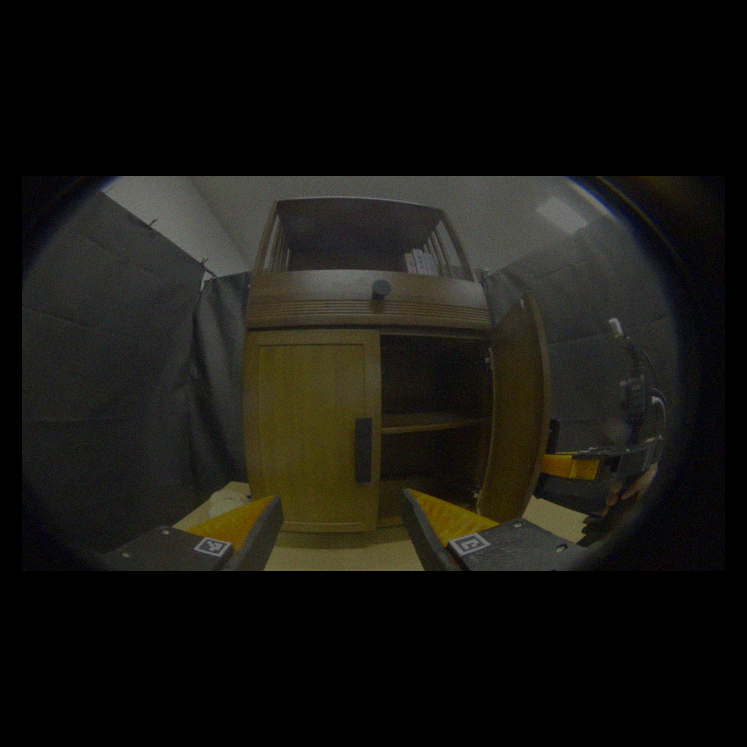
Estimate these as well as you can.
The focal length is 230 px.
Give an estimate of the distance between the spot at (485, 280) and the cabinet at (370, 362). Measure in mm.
287 mm
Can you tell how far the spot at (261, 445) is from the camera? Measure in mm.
92 mm
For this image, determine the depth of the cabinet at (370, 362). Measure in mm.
109 mm
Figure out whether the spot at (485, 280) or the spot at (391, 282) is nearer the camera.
The spot at (391, 282)
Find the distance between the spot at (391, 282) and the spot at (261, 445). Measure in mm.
118 mm
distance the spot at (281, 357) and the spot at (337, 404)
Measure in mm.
37 mm
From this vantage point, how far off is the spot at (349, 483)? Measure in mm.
100 mm
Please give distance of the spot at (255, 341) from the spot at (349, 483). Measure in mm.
91 mm
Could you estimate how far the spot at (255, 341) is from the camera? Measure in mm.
97 mm
